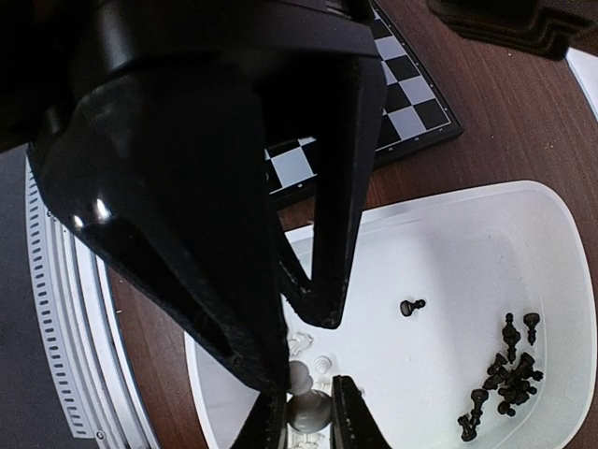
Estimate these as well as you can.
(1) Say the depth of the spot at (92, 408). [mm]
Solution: 267 mm
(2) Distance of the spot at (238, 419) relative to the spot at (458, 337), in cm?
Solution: 22.2 cm
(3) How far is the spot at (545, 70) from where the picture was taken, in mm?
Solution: 336 mm
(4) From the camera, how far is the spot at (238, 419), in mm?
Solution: 233 mm
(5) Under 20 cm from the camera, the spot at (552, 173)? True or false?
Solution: False
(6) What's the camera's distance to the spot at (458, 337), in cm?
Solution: 27.8 cm
